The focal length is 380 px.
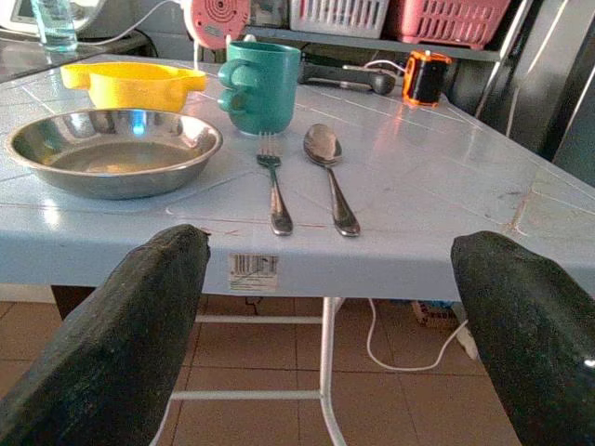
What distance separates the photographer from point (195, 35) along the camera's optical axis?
0.783 metres

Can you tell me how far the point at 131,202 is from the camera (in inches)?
10.78

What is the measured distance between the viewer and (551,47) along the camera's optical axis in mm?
804

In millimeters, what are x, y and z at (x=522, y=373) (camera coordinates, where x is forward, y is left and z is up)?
(70, -42, -29)

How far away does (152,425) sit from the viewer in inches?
2.72

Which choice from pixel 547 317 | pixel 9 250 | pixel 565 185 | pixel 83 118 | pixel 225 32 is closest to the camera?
pixel 547 317

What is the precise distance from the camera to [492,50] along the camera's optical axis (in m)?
0.914

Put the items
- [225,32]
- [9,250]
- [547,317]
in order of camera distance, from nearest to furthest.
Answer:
[547,317]
[9,250]
[225,32]

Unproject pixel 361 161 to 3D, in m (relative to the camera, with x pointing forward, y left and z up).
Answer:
(0.407, -0.067, 0.063)

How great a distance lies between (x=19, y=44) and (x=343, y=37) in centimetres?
71.1

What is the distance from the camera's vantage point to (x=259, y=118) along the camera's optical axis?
0.416m

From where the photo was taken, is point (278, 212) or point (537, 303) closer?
point (537, 303)

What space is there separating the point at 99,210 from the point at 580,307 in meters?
0.272

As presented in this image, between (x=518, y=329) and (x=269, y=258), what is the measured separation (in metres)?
0.185

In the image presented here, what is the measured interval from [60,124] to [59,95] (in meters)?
0.237

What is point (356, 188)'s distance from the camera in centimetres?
34.3

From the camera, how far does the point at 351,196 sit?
32.6cm

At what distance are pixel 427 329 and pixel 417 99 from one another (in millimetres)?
739

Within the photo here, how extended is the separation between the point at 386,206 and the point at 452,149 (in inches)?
8.77

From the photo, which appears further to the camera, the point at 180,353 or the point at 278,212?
the point at 278,212

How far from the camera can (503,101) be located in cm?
93.7

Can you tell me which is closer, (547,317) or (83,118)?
(547,317)

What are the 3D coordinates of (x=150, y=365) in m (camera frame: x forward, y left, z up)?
(0.067, 0.027, -0.026)
